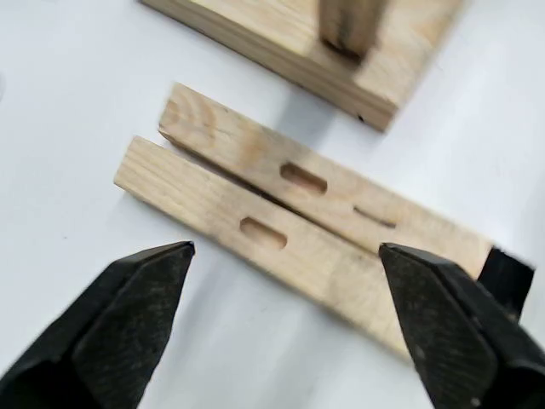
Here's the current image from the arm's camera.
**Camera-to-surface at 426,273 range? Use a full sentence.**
The distance from the camera to the surface at 426,273 is 70 millimeters.

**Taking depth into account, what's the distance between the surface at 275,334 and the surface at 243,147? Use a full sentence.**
From the surface at 275,334 to the surface at 243,147 it is 119 millimeters.

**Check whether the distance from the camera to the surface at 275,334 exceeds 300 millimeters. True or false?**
False.

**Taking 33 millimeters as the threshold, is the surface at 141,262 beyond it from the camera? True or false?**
True.

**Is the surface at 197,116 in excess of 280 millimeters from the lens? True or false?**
False.

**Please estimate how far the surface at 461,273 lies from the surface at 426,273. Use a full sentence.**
The actual distance between the surface at 461,273 and the surface at 426,273 is close to 8 millimeters.

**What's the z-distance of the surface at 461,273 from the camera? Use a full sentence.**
In this image, the depth of the surface at 461,273 is roughly 65 millimeters.

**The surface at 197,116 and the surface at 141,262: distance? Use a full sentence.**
From the surface at 197,116 to the surface at 141,262 it is 129 millimeters.

